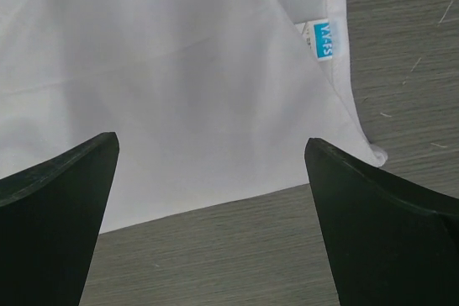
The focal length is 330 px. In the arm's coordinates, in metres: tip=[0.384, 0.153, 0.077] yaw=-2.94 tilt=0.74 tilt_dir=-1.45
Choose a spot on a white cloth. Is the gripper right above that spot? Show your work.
White cloth: pixel (127, 19)
Spot straight below the gripper: (204, 122)
Gap right in the image: about -0.045 m
Gap up in the image: about 0.061 m
Image right, in the arm's axes = (cos(yaw), sin(yaw)) = (cos(-2.94), sin(-2.94)) = (-0.980, -0.200)
Image up, in the arm's axes = (-sin(yaw), cos(yaw)) = (0.200, -0.980)
Move = gap right * image right + gap up * image up = -0.045 * (-0.980, -0.200) + 0.061 * (0.200, -0.980) = (0.056, -0.051) m
Target = tip + move = (0.384, 0.153) + (0.056, -0.051) = (0.440, 0.102) m
Length of the move = sqrt(0.056^2 + (-0.051)^2) = 0.076 m
Lined up (within 0.02 m)? 0.076 >= 0.02, so no
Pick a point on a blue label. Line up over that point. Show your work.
Blue label: pixel (321, 29)
Spot straight below the gripper: (204, 122)
Gap right in the image: about 0.071 m
Gap up in the image: about 0.057 m
Image right, in the arm's axes = (cos(yaw), sin(yaw)) = (cos(-2.94), sin(-2.94)) = (-0.980, -0.200)
Image up, in the arm's axes = (-sin(yaw), cos(yaw)) = (0.200, -0.980)
Move = gap right * image right + gap up * image up = 0.071 * (-0.980, -0.200) + 0.057 * (0.200, -0.980) = (-0.058, -0.070) m
Target = tip + move = (0.384, 0.153) + (-0.058, -0.070) = (0.326, 0.083) m
Length of the move = sqrt((-0.058)^2 + (-0.070)^2) = 0.091 m
Lined up to begin with (within 0.02 m)? 0.091 >= 0.02, so no
